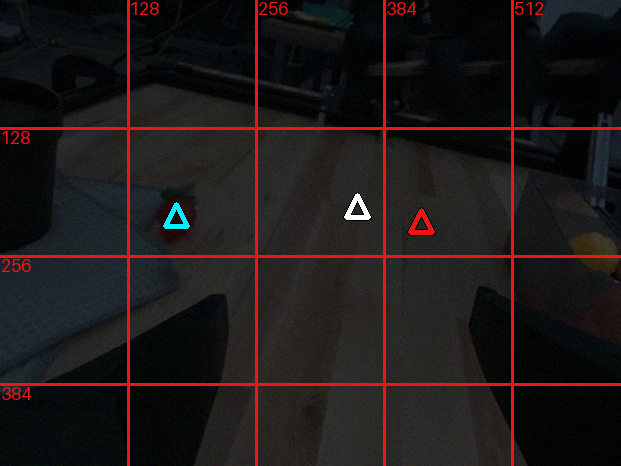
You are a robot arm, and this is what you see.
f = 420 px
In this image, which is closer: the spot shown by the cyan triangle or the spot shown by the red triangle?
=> the spot shown by the cyan triangle
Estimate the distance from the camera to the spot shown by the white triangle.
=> roughly 0.482 m
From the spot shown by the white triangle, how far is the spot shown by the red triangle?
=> roughly 0.074 m
